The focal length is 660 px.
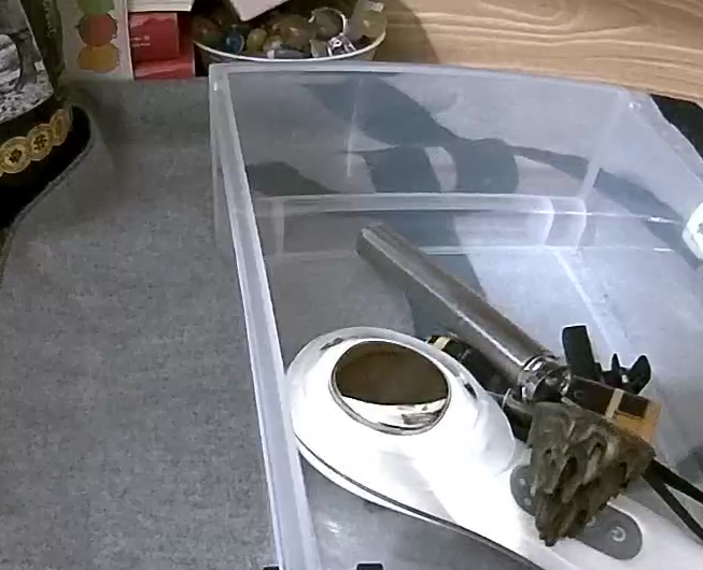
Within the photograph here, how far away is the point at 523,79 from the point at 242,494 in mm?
177

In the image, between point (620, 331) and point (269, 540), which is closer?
point (269, 540)

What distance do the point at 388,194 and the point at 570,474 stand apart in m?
0.138

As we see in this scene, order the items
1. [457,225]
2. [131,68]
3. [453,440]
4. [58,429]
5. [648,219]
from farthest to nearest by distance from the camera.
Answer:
1. [131,68]
2. [457,225]
3. [648,219]
4. [58,429]
5. [453,440]

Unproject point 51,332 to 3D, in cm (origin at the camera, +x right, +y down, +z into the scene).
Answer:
(-10.7, 1.4, 22.1)

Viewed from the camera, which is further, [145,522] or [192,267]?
[192,267]

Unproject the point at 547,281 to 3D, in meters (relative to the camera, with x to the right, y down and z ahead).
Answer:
(0.081, -0.003, 0.268)

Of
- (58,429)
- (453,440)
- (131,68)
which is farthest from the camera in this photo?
(131,68)

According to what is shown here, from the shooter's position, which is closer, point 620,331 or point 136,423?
point 136,423

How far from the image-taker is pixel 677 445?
0.214 metres

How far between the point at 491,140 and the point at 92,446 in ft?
0.598

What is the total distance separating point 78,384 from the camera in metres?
0.207

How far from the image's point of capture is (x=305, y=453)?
16.5cm

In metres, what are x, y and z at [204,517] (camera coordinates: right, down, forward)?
(-0.042, 0.065, 0.176)

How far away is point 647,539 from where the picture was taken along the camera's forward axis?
6.35 inches

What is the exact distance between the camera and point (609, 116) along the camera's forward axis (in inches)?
9.84

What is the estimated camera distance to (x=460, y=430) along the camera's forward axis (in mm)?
164

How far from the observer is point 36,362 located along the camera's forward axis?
21.1 cm

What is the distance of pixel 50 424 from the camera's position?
19.5 cm

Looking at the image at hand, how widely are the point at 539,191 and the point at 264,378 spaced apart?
18.6cm

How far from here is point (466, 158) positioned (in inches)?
10.08

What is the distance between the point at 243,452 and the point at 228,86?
12.0 centimetres

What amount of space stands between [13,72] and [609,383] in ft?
0.767
